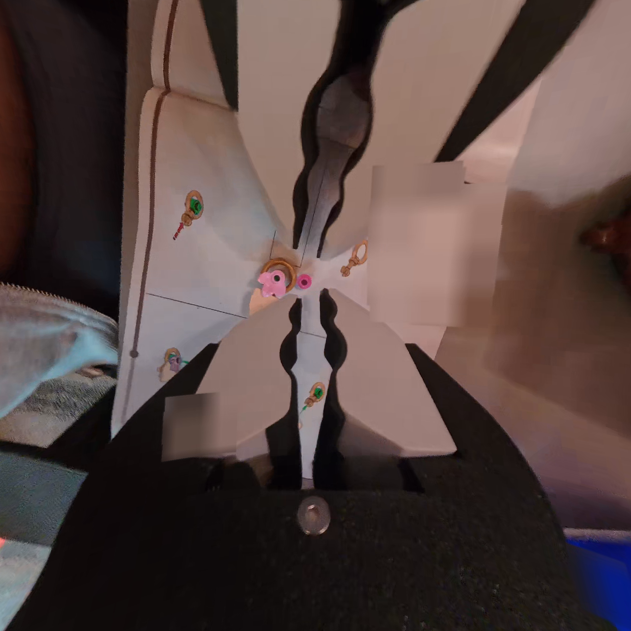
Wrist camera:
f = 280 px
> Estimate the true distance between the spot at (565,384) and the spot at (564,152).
13 cm.
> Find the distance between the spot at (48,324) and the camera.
18 cm.
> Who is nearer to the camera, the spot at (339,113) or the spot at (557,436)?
The spot at (339,113).
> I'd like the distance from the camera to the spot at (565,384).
18 cm.
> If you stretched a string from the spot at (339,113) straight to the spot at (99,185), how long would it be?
16 cm.
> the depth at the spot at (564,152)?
15 cm.
